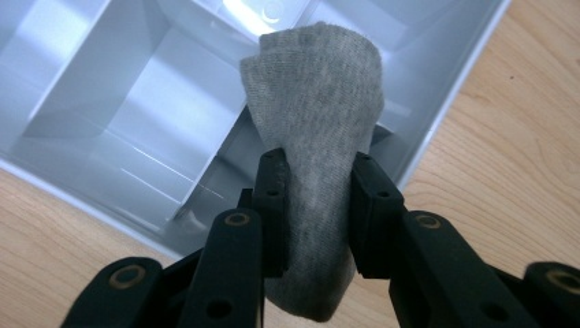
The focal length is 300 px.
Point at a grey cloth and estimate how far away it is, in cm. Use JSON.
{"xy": [311, 78], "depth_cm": 8.8}
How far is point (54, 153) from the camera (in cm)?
10.7
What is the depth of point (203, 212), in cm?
16.9
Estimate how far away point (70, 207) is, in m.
0.161
